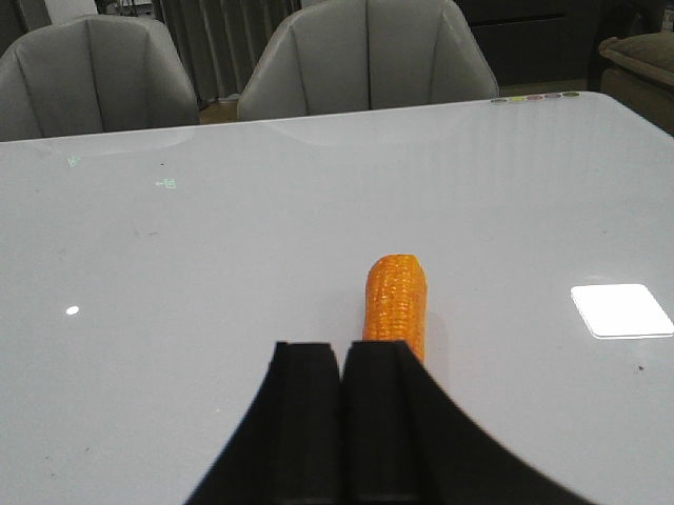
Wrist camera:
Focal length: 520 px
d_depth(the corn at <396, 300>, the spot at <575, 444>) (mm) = 55
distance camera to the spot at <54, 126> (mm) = 1156
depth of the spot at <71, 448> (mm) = 317
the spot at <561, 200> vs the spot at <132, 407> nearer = spot at <132, 407>
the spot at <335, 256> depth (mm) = 477
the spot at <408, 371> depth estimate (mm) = 101
